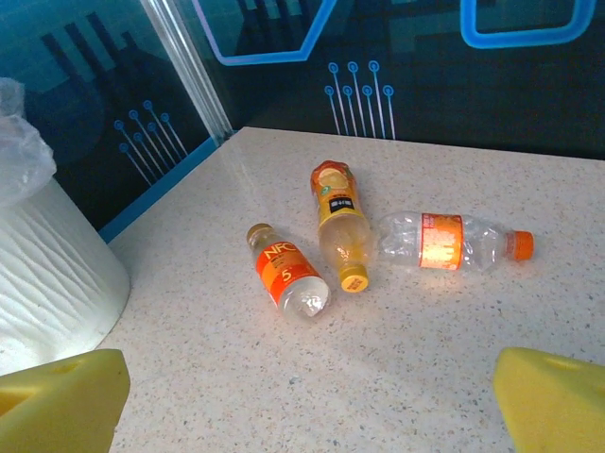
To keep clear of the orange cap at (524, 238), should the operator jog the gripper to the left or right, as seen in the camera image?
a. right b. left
b.
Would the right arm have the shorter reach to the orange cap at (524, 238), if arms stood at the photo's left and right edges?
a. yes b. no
a.
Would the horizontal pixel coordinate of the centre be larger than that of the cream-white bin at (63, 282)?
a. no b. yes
b.
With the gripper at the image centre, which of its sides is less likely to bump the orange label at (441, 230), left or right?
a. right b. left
b.
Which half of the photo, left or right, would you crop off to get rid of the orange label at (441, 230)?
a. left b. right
b.
